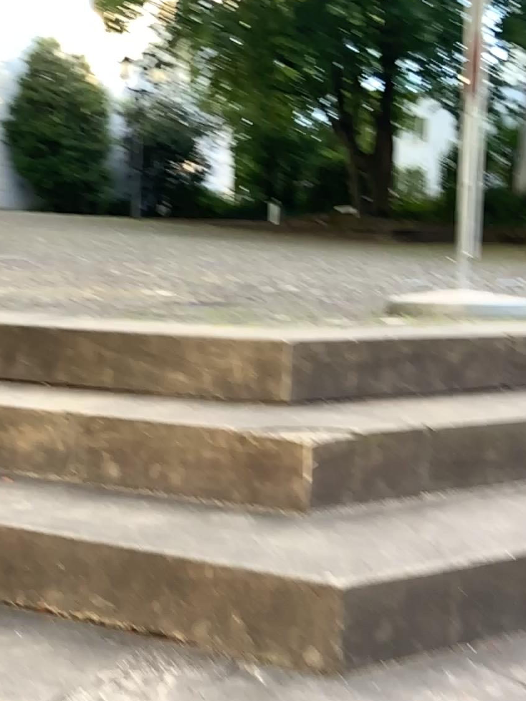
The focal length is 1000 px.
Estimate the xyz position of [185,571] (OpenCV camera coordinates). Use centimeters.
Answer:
(-12, 36, 158)

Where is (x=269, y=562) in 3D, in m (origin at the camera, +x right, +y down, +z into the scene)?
(0.01, 0.34, 1.58)

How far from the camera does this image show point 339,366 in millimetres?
2374

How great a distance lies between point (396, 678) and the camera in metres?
1.41

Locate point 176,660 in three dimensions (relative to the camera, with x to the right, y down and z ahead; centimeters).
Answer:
(-13, 47, 150)

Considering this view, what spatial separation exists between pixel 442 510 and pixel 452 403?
0.59m

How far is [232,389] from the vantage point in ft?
7.45

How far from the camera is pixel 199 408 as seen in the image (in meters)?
2.13

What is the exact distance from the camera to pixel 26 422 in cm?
214

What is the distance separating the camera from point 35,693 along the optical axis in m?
1.36

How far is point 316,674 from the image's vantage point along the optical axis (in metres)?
1.48

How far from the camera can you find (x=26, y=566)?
1.70m

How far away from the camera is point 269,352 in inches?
91.5
